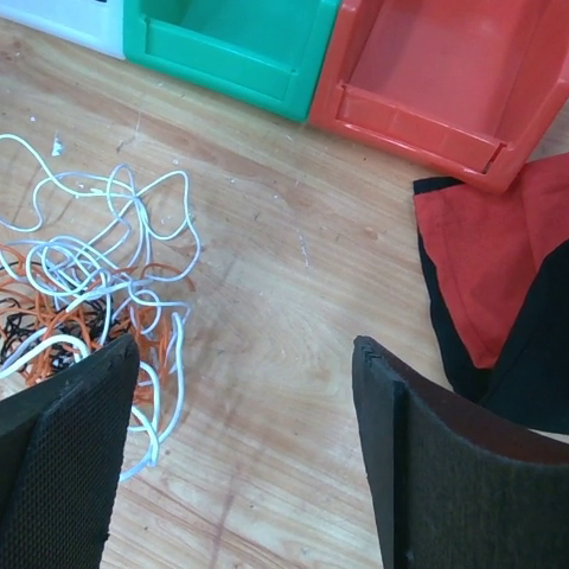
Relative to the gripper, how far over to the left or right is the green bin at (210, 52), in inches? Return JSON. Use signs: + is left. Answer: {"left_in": 1.1}
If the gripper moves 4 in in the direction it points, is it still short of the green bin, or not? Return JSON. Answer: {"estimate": true}
